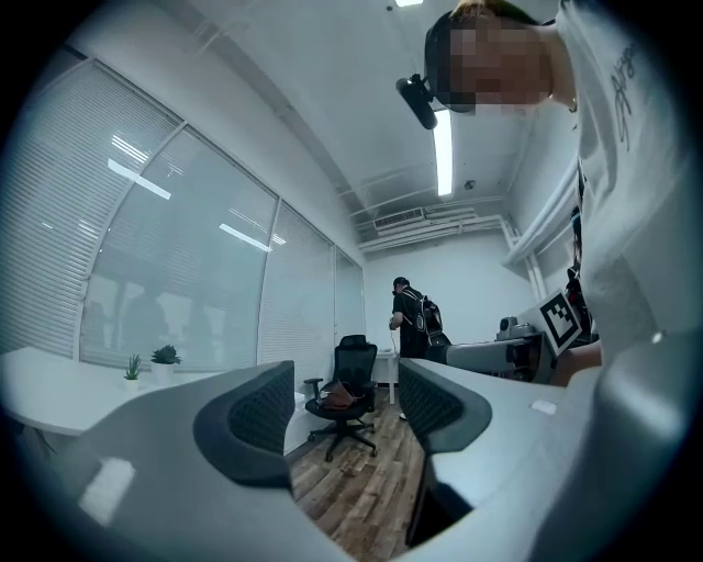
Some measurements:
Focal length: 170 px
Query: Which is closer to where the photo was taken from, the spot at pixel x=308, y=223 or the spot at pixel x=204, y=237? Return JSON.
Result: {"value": "spot at pixel x=204, y=237"}
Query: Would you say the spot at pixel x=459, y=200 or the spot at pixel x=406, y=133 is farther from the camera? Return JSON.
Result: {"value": "spot at pixel x=459, y=200"}
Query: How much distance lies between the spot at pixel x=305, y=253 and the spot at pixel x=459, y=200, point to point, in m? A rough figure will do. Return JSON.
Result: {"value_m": 2.9}
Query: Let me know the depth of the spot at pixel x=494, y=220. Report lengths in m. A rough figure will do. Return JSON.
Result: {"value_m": 2.3}
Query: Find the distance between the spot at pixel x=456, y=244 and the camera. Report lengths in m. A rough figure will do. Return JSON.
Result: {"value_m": 2.9}
